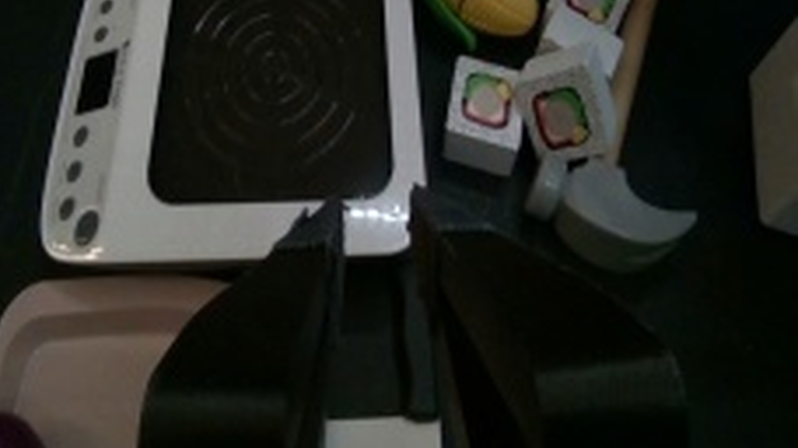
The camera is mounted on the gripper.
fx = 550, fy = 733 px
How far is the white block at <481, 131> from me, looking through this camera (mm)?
~267 millimetres.
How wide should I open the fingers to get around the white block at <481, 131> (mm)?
~35 millimetres.
